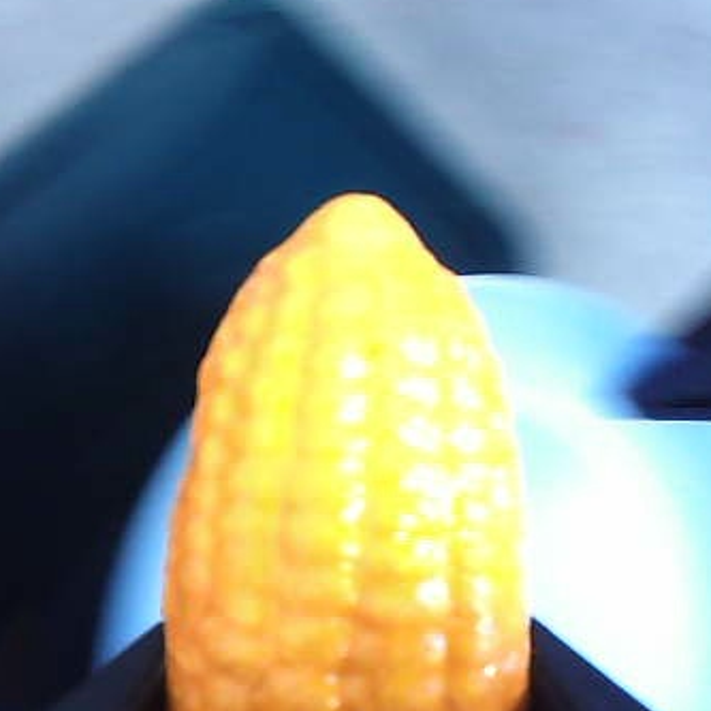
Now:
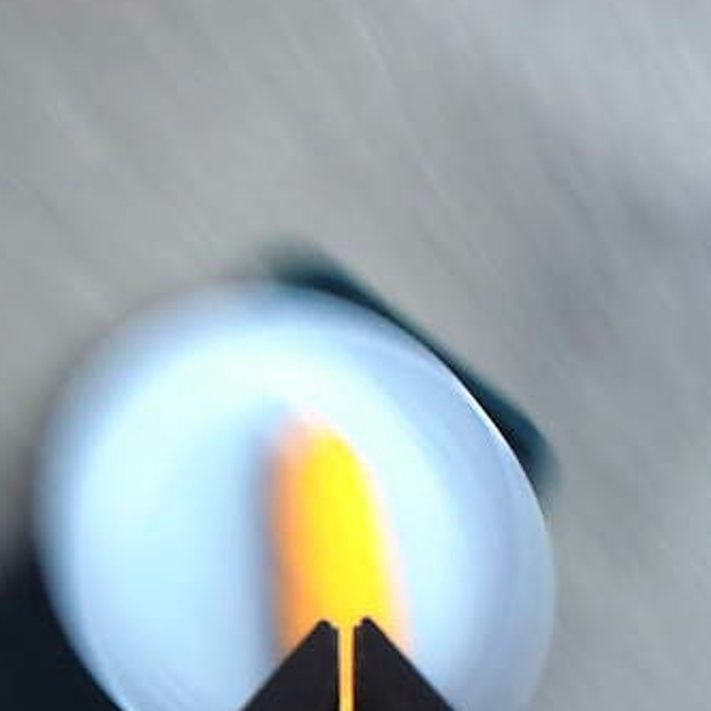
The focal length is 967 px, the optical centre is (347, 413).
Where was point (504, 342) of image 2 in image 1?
[496, 137]
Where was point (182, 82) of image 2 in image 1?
out of view
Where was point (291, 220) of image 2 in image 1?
out of view
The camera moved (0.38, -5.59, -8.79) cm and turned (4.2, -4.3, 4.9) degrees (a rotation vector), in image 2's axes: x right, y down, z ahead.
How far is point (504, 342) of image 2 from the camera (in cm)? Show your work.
Same point in image 1: (496, 137)
Lens distortion: small
With the camera's turn undone = (496, 137) rotated by (-4.2, 4.3, -4.9) degrees = (547, 194)
Shift in y = 194 − 342 = -148 px
Pixels from centre = 194 − 413 = -219 px
Depth = (focal length × move down − pixels from centre × move ahead) / shift = (967 × (-5.59) − (-219) × (-8.79)) / (-148) = (-5405.53 − 1925.01) / (-148) = -7330.54 / (-148) = 49.5 cm
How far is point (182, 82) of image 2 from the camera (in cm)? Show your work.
Same point in image 1: out of view, so can't triangulate
Depth by eye ≈ 50.7 cm
